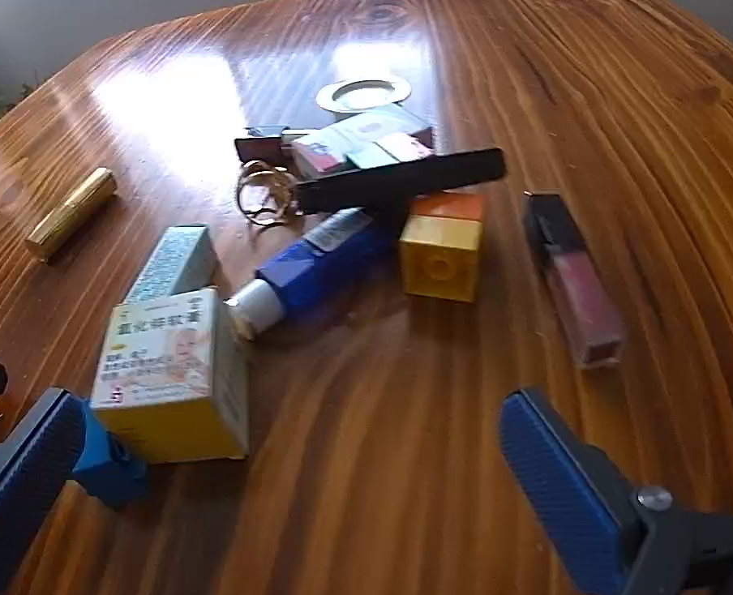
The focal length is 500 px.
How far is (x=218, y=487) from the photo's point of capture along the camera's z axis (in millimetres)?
173

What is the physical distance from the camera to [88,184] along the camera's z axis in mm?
306

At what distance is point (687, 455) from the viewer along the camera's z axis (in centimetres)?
15.6

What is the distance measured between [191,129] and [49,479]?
0.36 meters

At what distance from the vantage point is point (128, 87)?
0.51 metres

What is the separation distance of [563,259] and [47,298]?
28.4 centimetres

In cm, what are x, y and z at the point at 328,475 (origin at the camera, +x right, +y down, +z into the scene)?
(-1.2, 6.5, 17.4)

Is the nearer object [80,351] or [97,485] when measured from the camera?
[97,485]

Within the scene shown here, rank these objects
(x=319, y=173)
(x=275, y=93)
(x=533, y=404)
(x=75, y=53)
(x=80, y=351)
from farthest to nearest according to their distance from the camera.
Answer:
(x=75, y=53) > (x=275, y=93) > (x=319, y=173) > (x=80, y=351) > (x=533, y=404)

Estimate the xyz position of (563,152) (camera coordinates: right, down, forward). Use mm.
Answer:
(129, -89, 295)

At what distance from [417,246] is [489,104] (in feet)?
0.67

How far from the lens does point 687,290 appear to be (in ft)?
0.68

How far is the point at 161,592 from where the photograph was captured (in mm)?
144

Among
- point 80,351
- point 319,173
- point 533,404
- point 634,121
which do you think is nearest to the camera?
point 533,404

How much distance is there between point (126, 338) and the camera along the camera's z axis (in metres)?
0.17

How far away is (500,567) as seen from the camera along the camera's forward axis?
0.471 feet

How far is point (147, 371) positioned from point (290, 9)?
65.5 cm

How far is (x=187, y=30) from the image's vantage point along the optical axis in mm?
651

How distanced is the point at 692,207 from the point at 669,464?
0.16 metres

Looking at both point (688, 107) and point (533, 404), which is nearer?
point (533, 404)

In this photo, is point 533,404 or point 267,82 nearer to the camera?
point 533,404

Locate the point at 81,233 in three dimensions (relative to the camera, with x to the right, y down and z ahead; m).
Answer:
(-0.195, -0.041, 0.301)

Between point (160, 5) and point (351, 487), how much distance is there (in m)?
1.48
